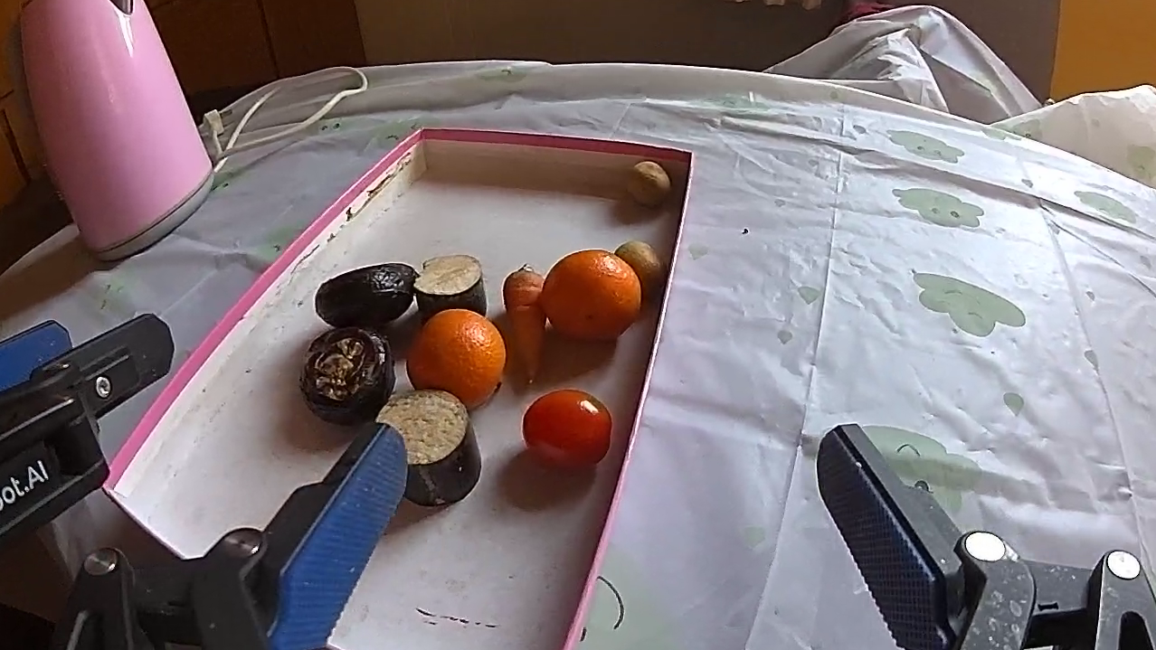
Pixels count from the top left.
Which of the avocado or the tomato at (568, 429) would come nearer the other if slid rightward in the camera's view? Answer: the avocado
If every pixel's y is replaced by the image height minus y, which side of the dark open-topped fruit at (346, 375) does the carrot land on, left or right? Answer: right
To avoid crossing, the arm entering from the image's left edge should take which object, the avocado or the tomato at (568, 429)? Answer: the avocado
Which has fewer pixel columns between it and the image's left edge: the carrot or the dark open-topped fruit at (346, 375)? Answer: the dark open-topped fruit
